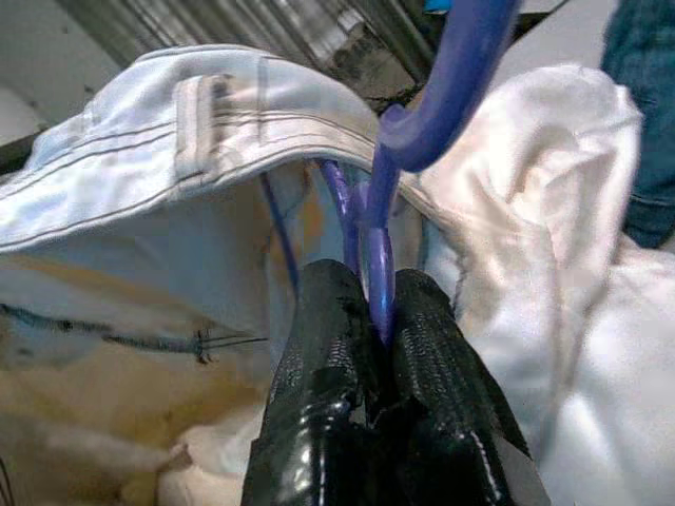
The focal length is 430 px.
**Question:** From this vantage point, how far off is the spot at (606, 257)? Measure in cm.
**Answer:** 22.1

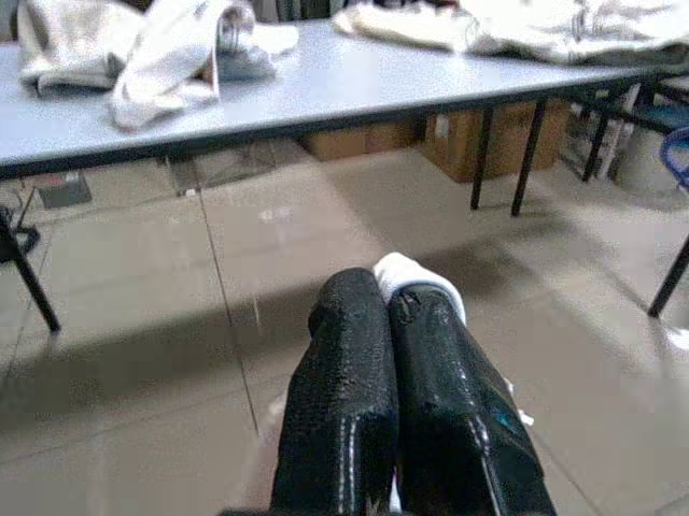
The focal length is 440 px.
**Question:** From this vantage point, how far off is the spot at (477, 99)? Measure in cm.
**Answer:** 58.2

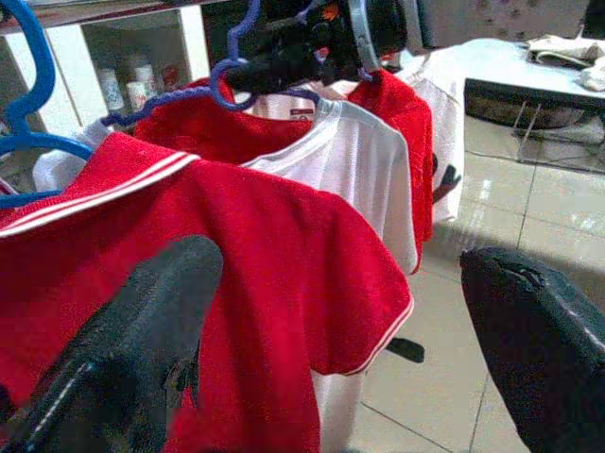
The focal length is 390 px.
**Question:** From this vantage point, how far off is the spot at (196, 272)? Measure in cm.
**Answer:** 8.5

